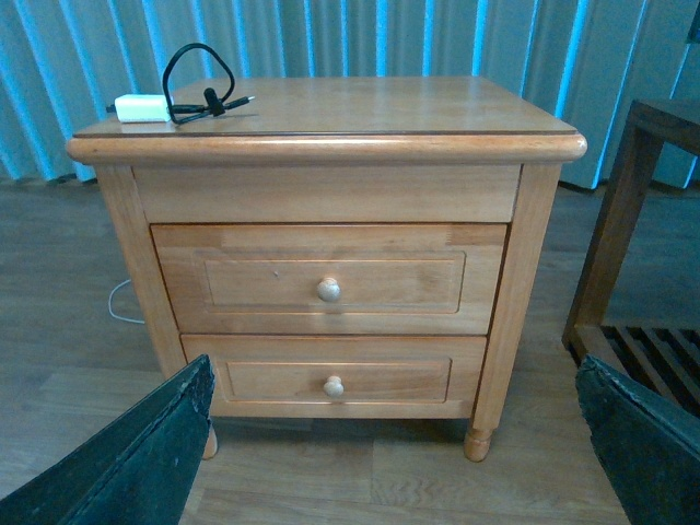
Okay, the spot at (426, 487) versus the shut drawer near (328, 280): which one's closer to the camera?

the shut drawer near (328, 280)

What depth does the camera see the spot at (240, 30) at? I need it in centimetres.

138.7 centimetres

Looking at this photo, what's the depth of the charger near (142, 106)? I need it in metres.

0.424 metres

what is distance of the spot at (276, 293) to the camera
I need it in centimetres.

49.2 centimetres

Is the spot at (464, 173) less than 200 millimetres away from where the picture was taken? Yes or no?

no

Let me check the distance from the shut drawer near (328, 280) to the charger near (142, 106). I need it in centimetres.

25.4 centimetres

